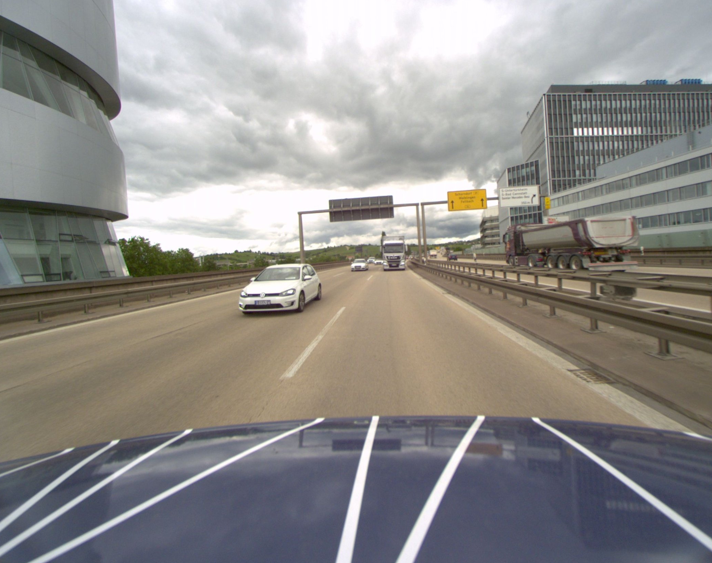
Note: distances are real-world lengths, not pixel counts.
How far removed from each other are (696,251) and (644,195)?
42.8 metres

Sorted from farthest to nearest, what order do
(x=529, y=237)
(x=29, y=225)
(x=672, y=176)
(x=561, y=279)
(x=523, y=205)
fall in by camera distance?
(x=672, y=176)
(x=523, y=205)
(x=29, y=225)
(x=529, y=237)
(x=561, y=279)

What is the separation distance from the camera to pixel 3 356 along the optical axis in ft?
22.7

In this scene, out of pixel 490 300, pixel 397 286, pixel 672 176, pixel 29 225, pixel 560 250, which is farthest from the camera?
pixel 672 176

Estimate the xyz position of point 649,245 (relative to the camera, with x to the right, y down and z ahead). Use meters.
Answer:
(13.00, -1.59, 12.78)

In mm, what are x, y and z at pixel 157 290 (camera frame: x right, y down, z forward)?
(-8012, 307, 13401)

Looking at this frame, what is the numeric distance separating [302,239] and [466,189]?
20681 mm

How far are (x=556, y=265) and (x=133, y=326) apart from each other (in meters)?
21.3

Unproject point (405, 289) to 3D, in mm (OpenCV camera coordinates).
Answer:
(2530, 345, 15348)

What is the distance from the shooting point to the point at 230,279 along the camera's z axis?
19269mm

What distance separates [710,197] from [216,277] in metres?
61.2

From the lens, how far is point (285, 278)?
1177 centimetres

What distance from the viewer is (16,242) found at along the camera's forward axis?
2648 centimetres

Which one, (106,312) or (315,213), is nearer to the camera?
(106,312)

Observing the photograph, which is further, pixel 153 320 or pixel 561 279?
pixel 153 320

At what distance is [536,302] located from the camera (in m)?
6.43

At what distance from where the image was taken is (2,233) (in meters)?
25.7

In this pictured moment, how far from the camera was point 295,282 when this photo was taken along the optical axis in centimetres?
989

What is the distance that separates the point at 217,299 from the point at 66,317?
16.7 feet

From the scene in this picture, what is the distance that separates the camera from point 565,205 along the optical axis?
2592 inches

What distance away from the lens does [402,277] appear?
23.2 m

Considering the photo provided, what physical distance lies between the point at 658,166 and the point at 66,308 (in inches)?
2723

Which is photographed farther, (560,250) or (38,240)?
(38,240)
